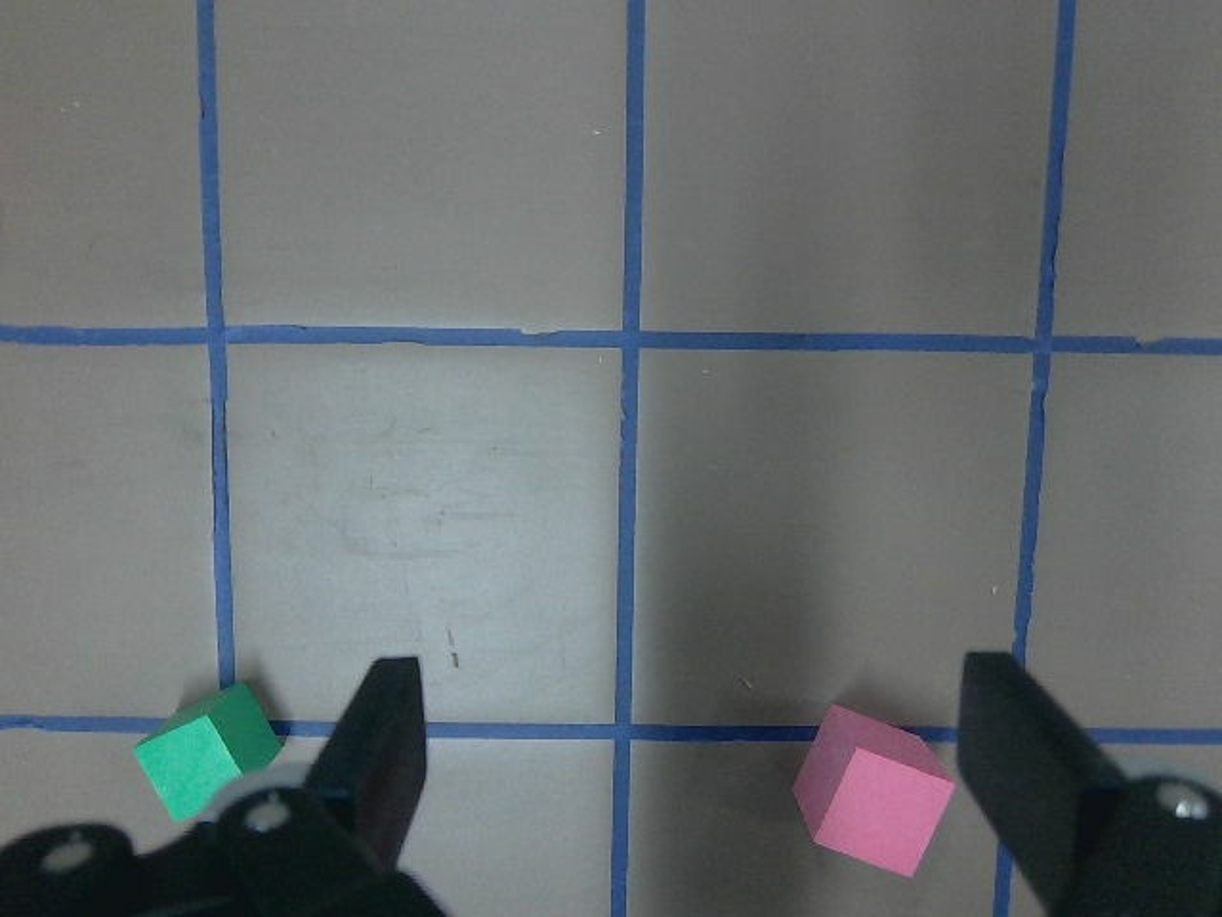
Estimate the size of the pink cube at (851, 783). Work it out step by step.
Physical size ~ 8.1 cm
Edges: (804, 762), (940, 823)
Size in the image = sqrt((940 - 804)**2 + (823 - 762)**2) = 149 px
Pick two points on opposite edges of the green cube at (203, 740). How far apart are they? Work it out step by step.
Physical size ~ 4.7 cm
Edges: (183, 711), (230, 780)
Size in the image = sqrt((230 - 183)**2 + (780 - 711)**2) = 83 px
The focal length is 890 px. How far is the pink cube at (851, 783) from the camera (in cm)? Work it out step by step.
Distance = focal length * physical size / size in the image = 890 * 8.1 / 149 = 48.4 cm
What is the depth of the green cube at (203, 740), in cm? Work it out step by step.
Distance = focal length * physical size / size in the image = 890 * 4.7 / 83 = 50.4 cm
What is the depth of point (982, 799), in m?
0.135
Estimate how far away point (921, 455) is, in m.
0.522
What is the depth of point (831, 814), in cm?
48.2
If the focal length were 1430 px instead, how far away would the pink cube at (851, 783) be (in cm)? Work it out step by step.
Distance = focal length * physical size / size in the image = 1430 * 8.1 / 149 = 77.7 cm
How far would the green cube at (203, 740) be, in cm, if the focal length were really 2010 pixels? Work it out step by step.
Distance = focal length * physical size / size in the image = 2010 * 4.7 / 83 = 113.8 cm
